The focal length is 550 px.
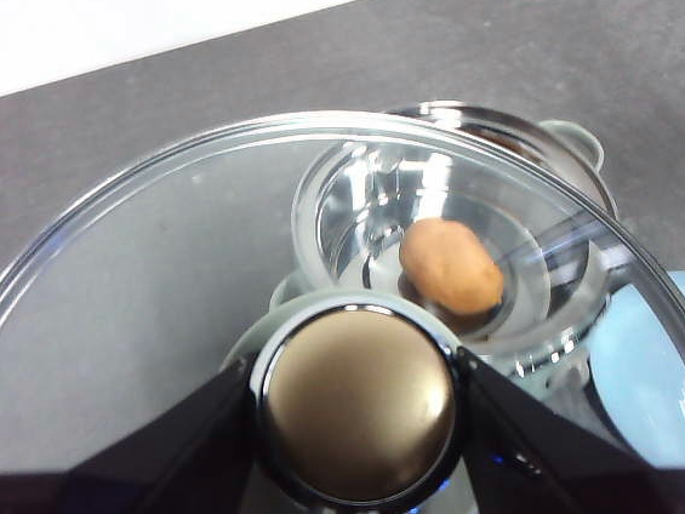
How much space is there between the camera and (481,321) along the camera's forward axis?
1.391ft

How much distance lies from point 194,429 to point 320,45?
73.2cm

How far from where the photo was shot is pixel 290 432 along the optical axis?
10.3cm

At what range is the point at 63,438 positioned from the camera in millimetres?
471

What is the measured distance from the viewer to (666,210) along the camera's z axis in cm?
56.5

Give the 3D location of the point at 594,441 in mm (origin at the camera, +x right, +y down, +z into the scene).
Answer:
(40, 29, 86)

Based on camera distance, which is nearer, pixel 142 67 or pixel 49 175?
pixel 49 175

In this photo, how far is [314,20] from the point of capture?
2.579ft

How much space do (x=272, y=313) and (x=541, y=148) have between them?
381mm

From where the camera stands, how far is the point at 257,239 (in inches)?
20.13

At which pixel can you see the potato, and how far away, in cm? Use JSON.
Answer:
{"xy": [451, 268], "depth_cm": 41.3}

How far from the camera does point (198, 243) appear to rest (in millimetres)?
527

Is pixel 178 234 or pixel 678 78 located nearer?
pixel 178 234

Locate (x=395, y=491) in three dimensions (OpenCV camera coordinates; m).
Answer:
(0.010, 0.043, 0.101)

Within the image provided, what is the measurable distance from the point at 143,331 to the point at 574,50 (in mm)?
628

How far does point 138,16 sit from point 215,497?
73.3 centimetres

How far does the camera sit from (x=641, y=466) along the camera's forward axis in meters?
0.075

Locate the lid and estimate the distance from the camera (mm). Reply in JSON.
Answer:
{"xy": [143, 268], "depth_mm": 536}

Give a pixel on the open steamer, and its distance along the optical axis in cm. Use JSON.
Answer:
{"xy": [566, 146], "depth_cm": 44.5}

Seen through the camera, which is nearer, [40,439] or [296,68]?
[40,439]
